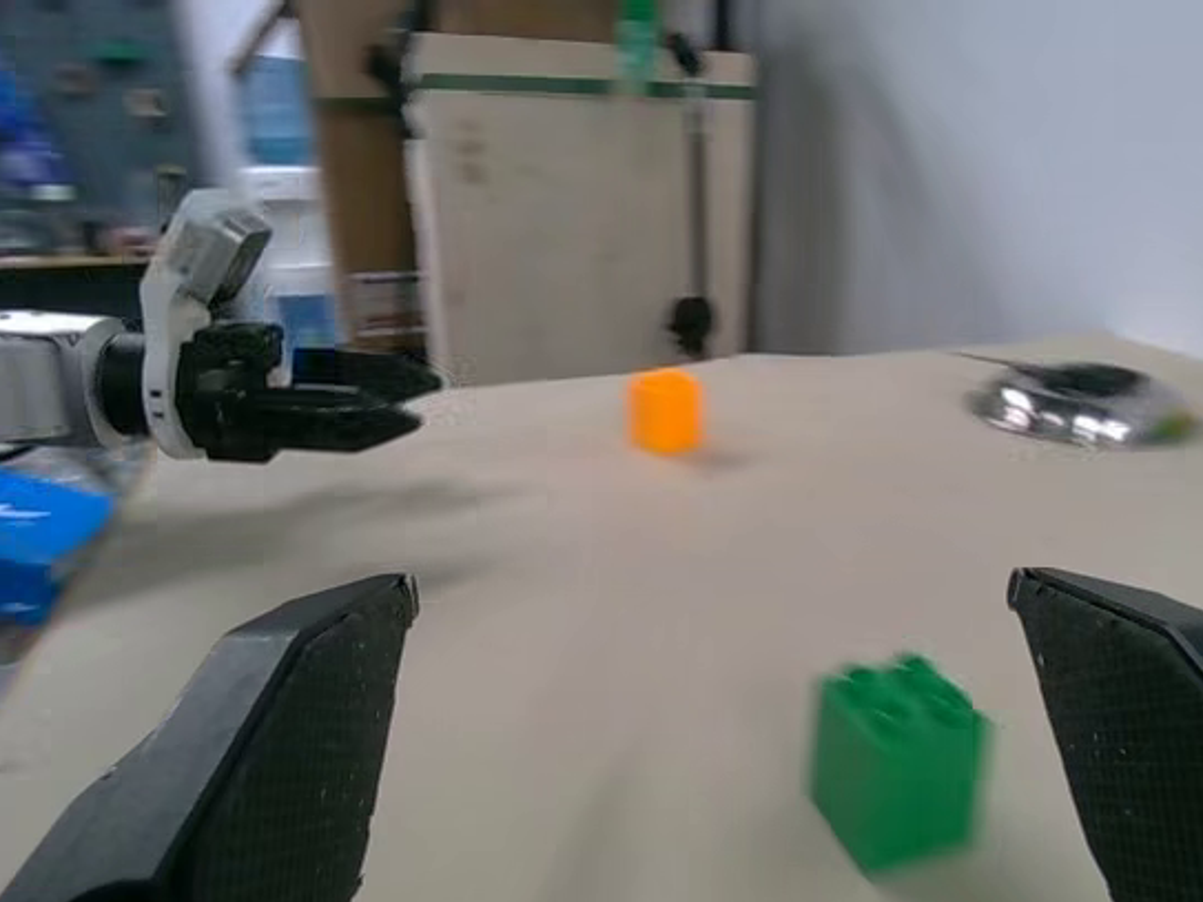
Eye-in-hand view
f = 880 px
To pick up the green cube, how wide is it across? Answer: 0.047 m
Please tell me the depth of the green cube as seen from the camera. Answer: 0.213 m
